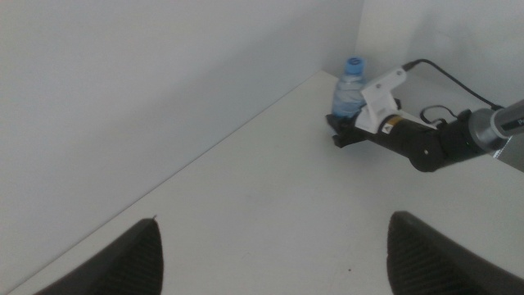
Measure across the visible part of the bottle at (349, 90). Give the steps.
Physical size ≈ 11.0 cm
Edges: (347, 117), (352, 57)
Apparent size = √((352 − 347)² + (117 − 57)²) = 60 px
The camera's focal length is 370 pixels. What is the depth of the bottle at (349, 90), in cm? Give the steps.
Distance from the camera = focal length × physical size / apparent size = 370 × 11.0 / 60 = 67.8 cm
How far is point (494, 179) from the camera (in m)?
0.66
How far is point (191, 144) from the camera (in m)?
0.69
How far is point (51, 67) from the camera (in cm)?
42.5
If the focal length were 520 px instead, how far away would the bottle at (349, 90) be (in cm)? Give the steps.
Distance from the camera = focal length × physical size / apparent size = 520 × 11.0 / 60 = 95.3 cm
